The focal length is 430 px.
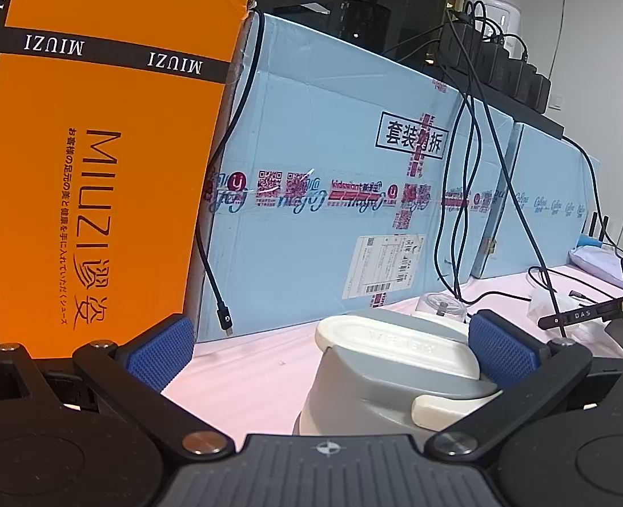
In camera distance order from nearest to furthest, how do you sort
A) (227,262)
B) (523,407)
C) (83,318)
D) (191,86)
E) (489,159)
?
1. (523,407)
2. (191,86)
3. (83,318)
4. (227,262)
5. (489,159)

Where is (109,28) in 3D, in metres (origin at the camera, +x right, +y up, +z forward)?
(-0.122, 0.129, 0.207)

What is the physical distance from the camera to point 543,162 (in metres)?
0.721

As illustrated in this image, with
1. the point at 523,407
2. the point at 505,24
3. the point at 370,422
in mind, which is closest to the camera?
the point at 523,407

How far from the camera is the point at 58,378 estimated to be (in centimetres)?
8.7

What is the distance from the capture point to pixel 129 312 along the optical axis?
0.309m

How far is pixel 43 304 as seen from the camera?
0.259m

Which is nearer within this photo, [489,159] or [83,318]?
[83,318]

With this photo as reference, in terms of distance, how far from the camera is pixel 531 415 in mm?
70

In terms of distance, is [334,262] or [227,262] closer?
[227,262]

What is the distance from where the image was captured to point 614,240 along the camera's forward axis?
6.379 feet

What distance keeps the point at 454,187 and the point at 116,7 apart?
47.6 centimetres

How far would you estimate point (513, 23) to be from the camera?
6.468 feet

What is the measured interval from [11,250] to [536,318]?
66.8cm

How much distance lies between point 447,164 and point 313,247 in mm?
227

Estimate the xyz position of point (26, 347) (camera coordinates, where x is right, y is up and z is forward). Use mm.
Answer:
(-212, -74, 262)

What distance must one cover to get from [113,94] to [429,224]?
1.407 feet

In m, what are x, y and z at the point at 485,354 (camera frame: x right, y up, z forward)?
(0.054, -0.032, 0.125)

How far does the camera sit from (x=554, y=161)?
750mm

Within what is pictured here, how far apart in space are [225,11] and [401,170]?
28.6 centimetres

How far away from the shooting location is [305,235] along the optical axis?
0.415 m

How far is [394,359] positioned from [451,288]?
0.546 m
